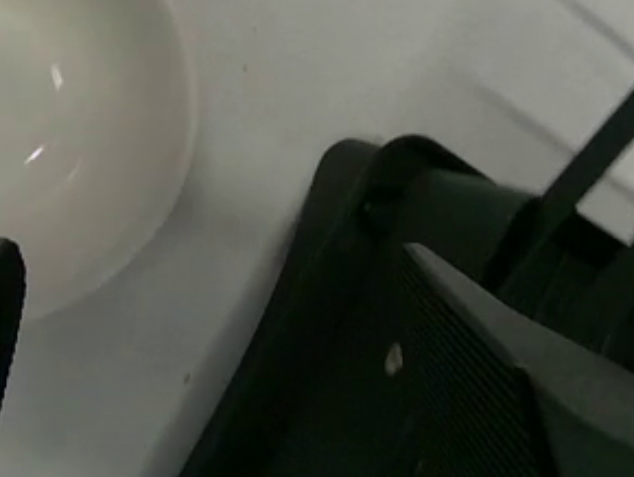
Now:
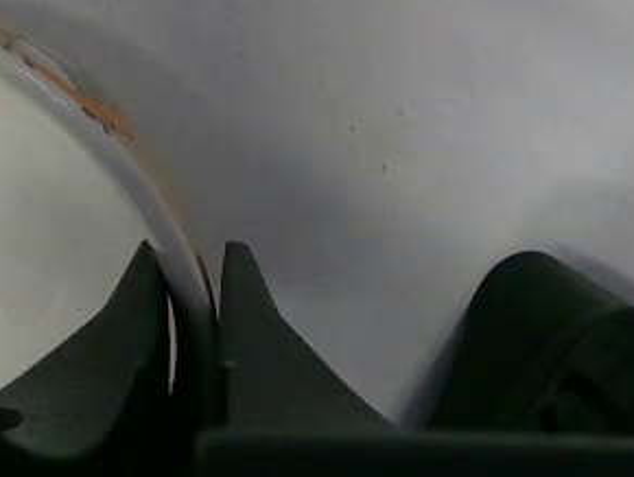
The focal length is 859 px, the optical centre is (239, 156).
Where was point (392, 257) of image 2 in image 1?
[255, 136]
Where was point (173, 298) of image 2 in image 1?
on the gripper
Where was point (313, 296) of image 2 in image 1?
[201, 164]
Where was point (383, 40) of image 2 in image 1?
out of view
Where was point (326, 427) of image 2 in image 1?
on the gripper
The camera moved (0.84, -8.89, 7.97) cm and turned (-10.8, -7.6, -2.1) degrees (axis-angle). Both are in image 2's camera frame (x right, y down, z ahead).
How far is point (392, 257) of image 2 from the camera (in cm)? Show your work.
Match in image 1: (255, 136)
Lens distortion: small
Without the rotation = (255, 136) rotated by (10.8, 7.6, 2.1) degrees = (376, -27)
Disparity in y = -27 − 257 = -284 px
Pixels from centre = -27 − 156 = -183 px
Depth = (focal length × move down − pixels from centre × move ahead) / disparity = (859 × (-8.89) − (-183) × 7.97) / (-284) = (-7636.51 − (-1458.51)) / (-284) = -6178 / (-284) = 21.8 cm
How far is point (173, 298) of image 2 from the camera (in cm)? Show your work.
Match in image 1: it moves with the camera, so can't triangulate
Depth ≈ 11.9 cm
